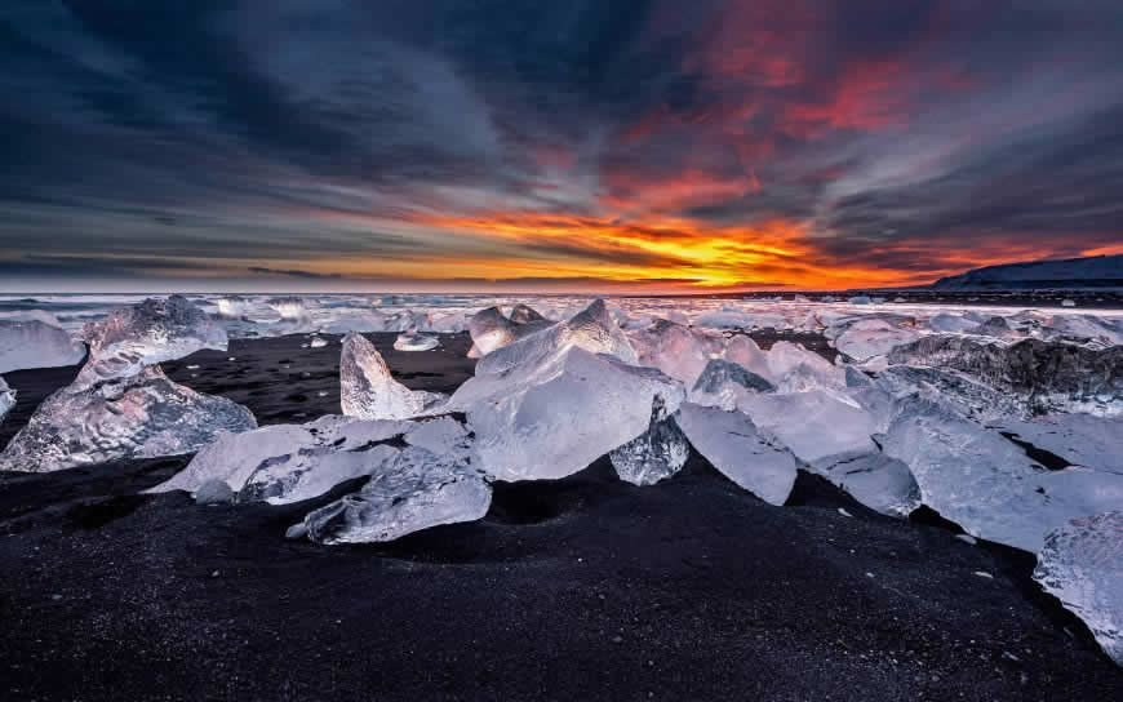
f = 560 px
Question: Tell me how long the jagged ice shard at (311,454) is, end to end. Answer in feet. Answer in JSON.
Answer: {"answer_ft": 4}

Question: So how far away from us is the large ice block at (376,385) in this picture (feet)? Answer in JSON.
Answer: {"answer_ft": 9}

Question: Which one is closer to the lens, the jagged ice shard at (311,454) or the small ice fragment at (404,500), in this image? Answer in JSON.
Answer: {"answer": "small ice fragment"}

